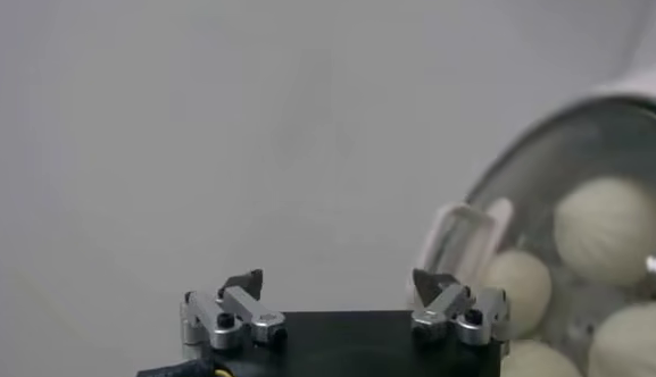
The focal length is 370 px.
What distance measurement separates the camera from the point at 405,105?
1.935 feet

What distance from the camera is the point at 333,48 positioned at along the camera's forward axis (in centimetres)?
58.6

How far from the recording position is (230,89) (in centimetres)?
58.0

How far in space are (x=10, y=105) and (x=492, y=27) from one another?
30.08 inches

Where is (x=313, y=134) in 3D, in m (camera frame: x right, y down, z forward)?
(-0.024, -0.084, 0.585)

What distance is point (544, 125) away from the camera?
31.2 cm

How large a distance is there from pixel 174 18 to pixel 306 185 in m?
0.333

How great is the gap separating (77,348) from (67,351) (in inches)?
0.65

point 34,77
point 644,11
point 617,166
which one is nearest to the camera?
point 617,166

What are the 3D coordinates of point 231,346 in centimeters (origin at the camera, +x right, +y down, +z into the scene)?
(-3.9, 6.5, 15.1)

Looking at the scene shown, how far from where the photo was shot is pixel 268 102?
0.583 metres

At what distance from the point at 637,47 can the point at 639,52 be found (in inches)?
0.75

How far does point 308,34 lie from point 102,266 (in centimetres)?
48.5

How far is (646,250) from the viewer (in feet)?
0.854

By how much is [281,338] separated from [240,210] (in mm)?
443

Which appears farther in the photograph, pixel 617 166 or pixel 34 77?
pixel 34 77

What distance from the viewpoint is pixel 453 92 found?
593 millimetres

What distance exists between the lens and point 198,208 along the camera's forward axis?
0.578 meters

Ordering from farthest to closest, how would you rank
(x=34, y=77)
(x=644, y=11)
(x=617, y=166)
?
1. (x=644, y=11)
2. (x=34, y=77)
3. (x=617, y=166)

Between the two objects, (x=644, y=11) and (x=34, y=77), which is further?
(x=644, y=11)

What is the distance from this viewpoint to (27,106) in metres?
0.562

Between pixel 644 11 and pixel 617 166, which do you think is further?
pixel 644 11

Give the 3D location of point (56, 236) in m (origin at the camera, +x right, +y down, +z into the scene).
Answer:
(-0.424, 0.075, 0.566)
